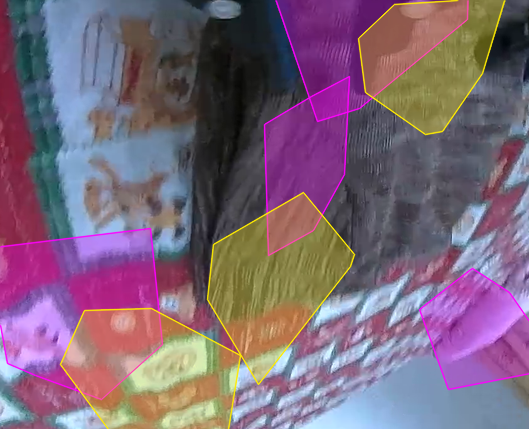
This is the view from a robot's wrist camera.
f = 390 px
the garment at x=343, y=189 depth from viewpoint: 7.9 inches
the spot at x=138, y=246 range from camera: 7.6 inches
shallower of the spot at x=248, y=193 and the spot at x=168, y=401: the spot at x=248, y=193
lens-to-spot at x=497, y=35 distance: 6.7 inches
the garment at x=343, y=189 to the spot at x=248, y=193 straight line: 2.1 inches
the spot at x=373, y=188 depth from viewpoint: 7.9 inches
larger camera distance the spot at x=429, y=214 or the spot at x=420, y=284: the spot at x=420, y=284
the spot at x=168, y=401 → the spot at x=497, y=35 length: 16.5 inches
